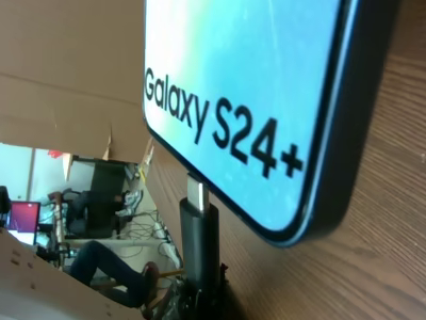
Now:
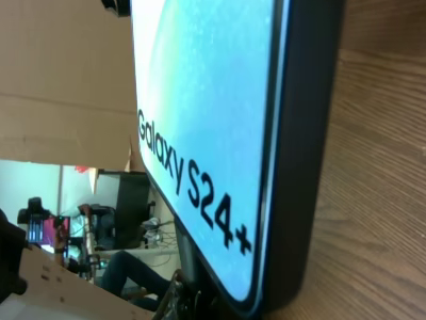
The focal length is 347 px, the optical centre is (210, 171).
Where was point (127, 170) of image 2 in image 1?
[105, 158]
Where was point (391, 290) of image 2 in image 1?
[378, 298]
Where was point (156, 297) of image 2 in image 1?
[125, 289]
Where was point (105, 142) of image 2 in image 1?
[85, 127]
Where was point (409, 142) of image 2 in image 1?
[407, 148]
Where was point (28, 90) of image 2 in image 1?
[4, 65]
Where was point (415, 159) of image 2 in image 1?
[413, 166]
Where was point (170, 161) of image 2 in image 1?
moved
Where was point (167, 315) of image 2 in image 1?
on the gripper
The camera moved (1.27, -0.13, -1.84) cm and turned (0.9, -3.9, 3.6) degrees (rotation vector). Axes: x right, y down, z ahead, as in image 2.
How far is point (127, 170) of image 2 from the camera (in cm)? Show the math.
Same point in image 1: (105, 158)
Lens distortion: small
With the camera's turn undone = (105, 158) rotated by (-0.9, 3.9, -3.6) degrees = (130, 169)
Shift in x = 130 - 127 = 3 px, too small to triangulate
Depth ≈ 86.3 cm
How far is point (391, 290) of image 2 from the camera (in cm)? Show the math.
Same point in image 1: (378, 298)
Lens distortion: small
With the camera's turn undone = (378, 298) rotated by (-0.9, 3.9, -3.6) degrees = (418, 297)
Shift in x = 418 - 391 = 27 px
Pixels from centre = 418 - 210 = 208 px
Depth = (focal length * move right - pixels from centre * move ahead) / shift = (347 * 1.27 - 208 * (-1.84)) / 27 = (440.69 - (-382.72)) / 27 = 823.41 / 27 = 30.5 cm
